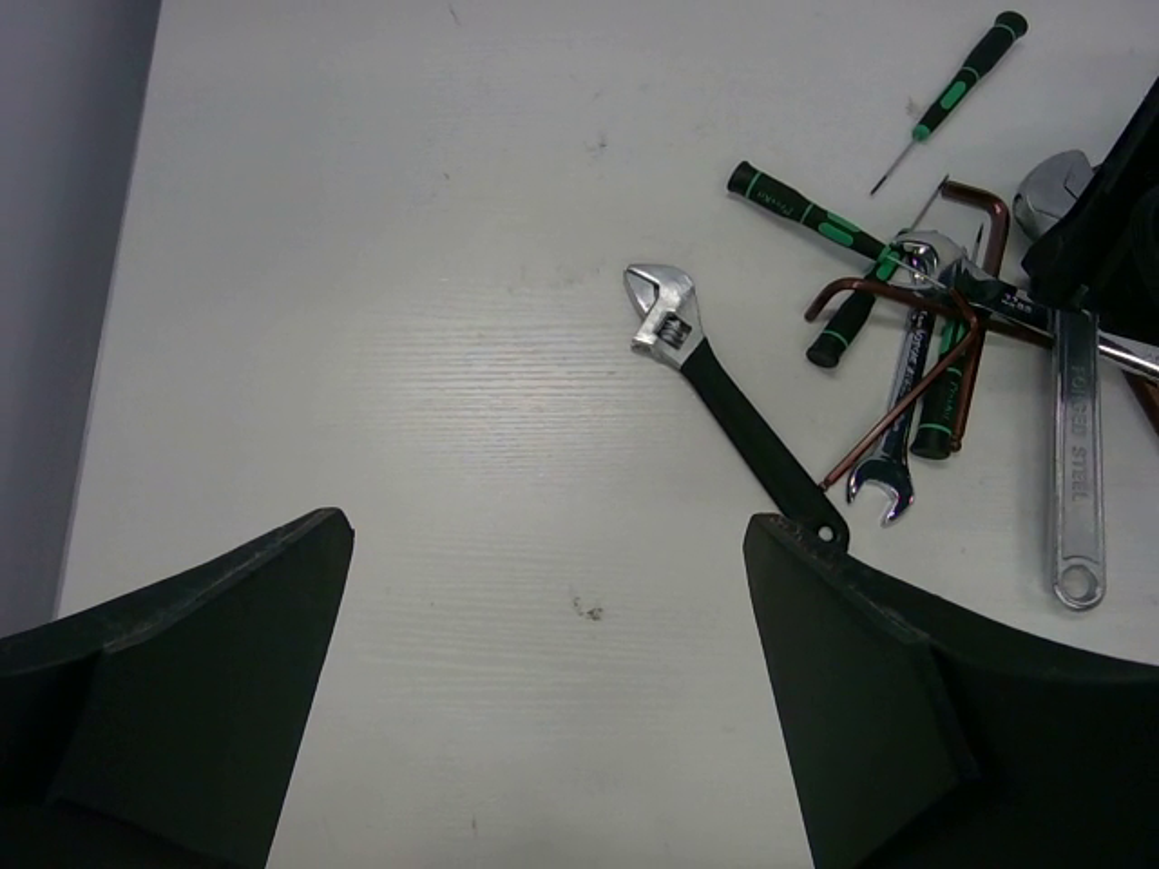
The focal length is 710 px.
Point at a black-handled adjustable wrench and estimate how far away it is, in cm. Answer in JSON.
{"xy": [725, 399], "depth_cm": 37.6}
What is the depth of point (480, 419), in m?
0.39
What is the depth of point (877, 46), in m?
0.43
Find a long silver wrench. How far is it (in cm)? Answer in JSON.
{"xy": [1074, 453], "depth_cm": 37.2}
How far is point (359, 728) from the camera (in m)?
0.36
